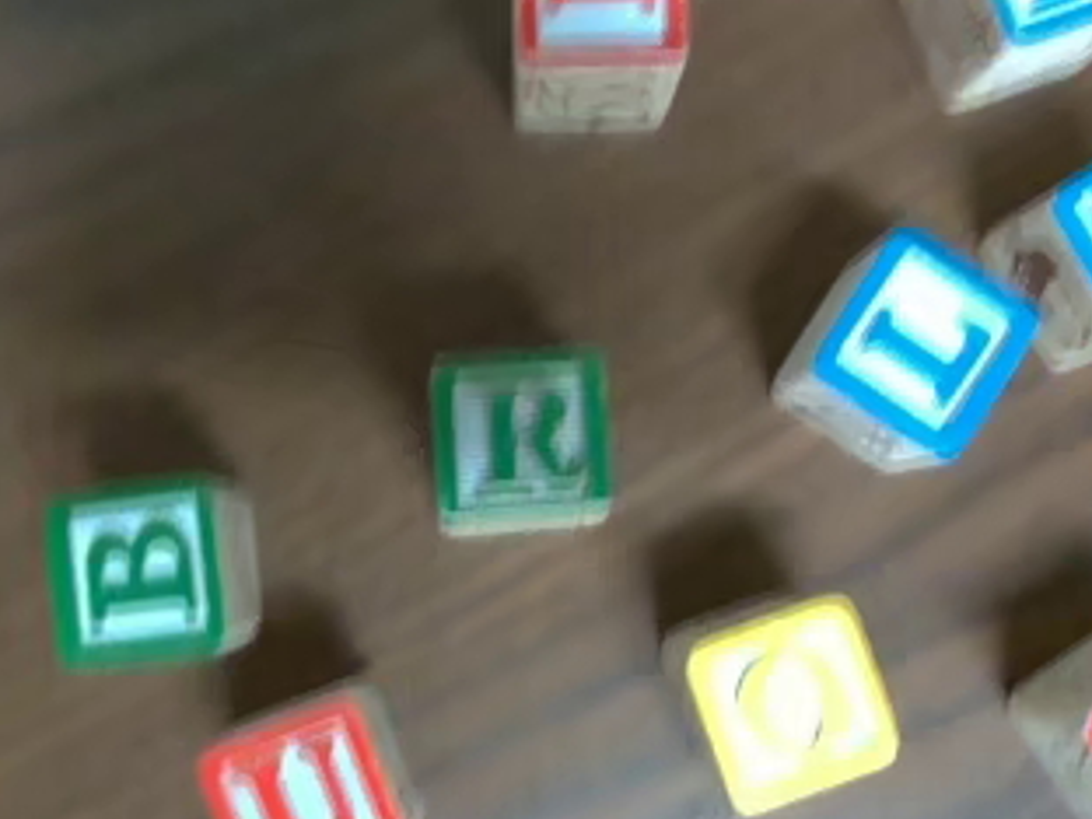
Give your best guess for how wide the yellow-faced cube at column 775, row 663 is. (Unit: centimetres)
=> 3.0 centimetres
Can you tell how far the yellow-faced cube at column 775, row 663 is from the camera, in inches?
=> 7.6 inches
